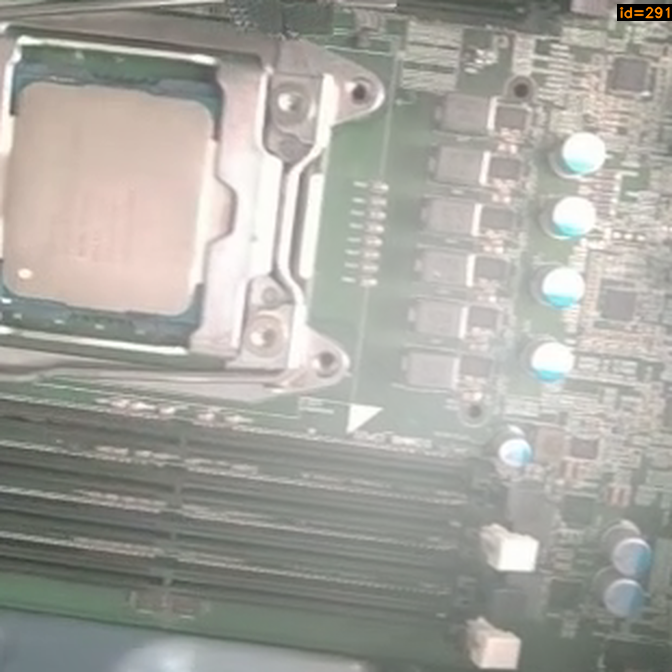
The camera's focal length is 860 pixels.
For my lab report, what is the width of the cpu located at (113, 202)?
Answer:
4.6 cm
